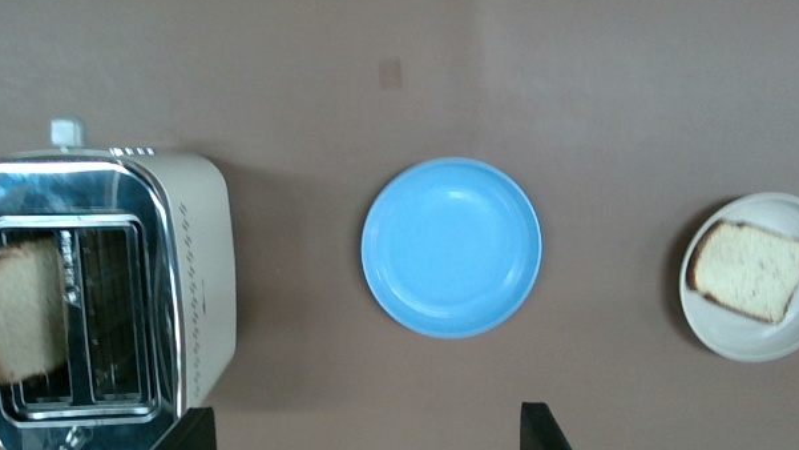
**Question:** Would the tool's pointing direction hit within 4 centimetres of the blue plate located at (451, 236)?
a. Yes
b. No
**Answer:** b. No

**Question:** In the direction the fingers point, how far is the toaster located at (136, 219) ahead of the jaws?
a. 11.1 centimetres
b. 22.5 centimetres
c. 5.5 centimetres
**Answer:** b. 22.5 centimetres

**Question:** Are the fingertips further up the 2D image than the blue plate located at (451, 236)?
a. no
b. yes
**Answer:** a. no

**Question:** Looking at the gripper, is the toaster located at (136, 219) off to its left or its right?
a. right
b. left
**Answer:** b. left

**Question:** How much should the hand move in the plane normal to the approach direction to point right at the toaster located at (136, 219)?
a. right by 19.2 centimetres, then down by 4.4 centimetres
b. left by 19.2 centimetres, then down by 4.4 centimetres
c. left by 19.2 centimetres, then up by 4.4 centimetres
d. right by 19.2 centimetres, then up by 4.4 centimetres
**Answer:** c. left by 19.2 centimetres, then up by 4.4 centimetres

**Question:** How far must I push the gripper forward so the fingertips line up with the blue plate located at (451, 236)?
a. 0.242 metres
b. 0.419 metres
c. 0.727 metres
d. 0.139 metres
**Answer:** b. 0.419 metres

